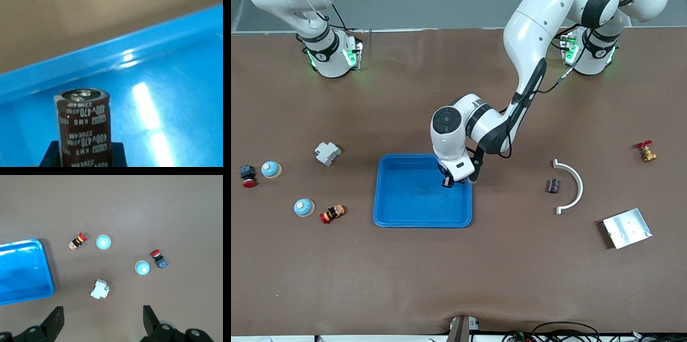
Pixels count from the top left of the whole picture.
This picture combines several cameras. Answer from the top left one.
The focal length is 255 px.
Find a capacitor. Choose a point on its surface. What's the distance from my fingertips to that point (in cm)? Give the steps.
Where the fingertips would meet: at (86, 165), depth ≈ 16.4 cm
Capacitor: at (83, 145), depth ≈ 12.7 cm
Ahead = object depth − fingertip depth = 12.7 − 16.4 = -3.7 cm
Right of the fingertips ≈ 0.1 cm
Down from the fingertips ≈ -2.4 cm
Straight-line distance = √(ahead² + right² + down²) = √((-3.7)² + 0.1² + (-2.4)²) = 4.4 cm
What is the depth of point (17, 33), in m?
0.204
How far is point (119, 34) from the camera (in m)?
0.209
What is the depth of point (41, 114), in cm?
21.2
